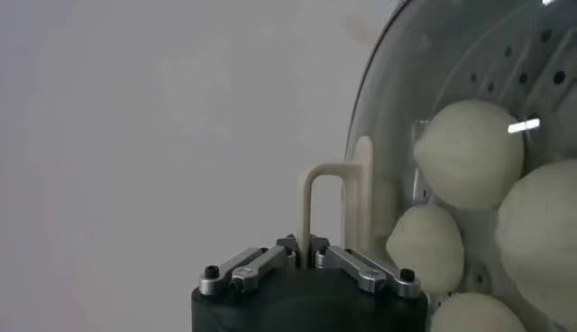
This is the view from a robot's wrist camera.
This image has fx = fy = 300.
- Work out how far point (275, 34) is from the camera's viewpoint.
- 20.9 inches
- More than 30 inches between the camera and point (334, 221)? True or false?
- false
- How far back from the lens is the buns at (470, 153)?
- 6.7 inches
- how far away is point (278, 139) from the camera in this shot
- 20.1 inches
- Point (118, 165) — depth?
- 19.3 inches
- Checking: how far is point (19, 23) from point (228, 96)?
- 14.3 inches
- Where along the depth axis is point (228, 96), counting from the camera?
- 20.3 inches
